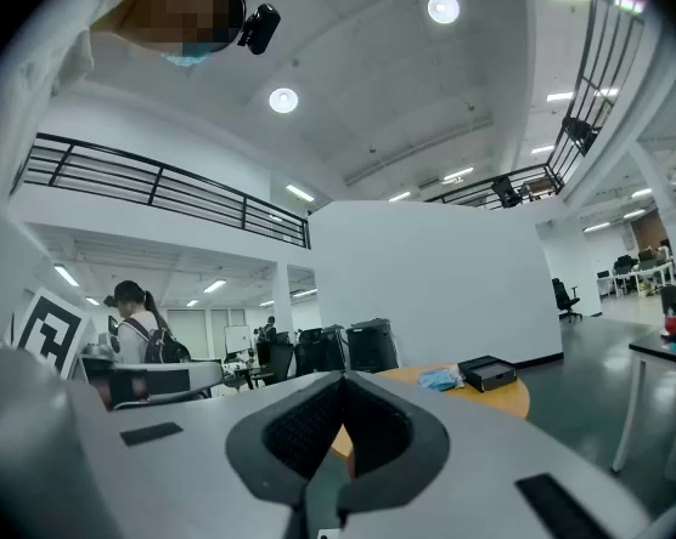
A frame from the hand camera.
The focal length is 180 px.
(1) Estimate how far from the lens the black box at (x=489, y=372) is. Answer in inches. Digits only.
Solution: 24.9
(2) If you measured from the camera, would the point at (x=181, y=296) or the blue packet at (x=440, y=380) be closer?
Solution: blue packet at (x=440, y=380)
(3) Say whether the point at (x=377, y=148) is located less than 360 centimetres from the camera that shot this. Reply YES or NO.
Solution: NO
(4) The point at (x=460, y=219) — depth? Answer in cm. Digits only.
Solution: 228.4
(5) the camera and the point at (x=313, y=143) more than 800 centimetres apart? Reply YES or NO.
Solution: NO
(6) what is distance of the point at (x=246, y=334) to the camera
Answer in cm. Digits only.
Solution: 534.1
